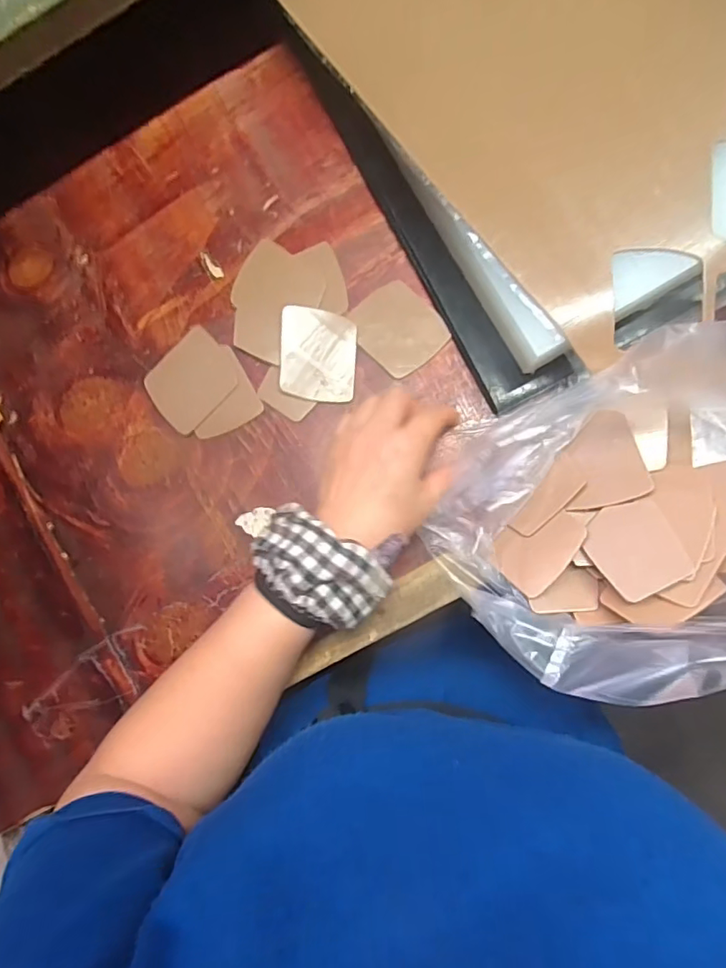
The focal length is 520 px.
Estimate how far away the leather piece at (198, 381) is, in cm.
41.6
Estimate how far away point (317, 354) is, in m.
0.401
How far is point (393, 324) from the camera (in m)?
0.403
